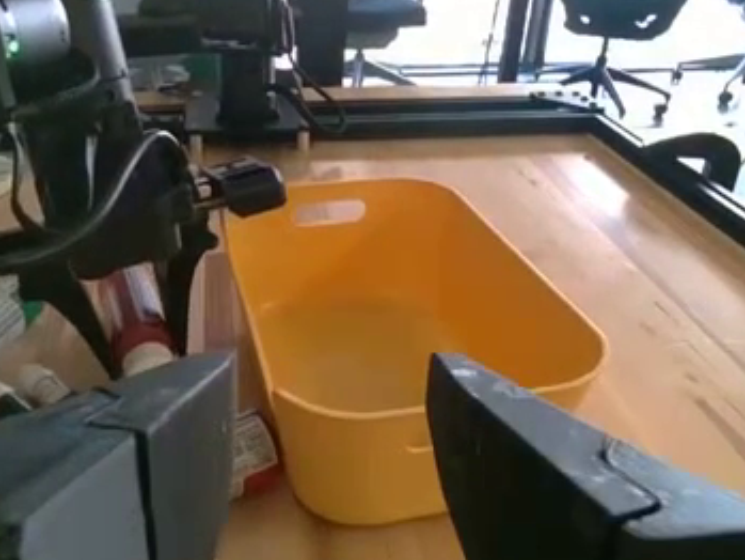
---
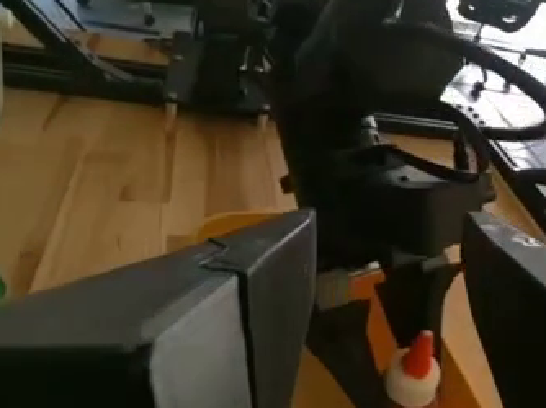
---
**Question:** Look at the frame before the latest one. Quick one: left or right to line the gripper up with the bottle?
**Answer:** left

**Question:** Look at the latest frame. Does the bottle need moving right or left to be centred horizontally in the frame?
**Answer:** left

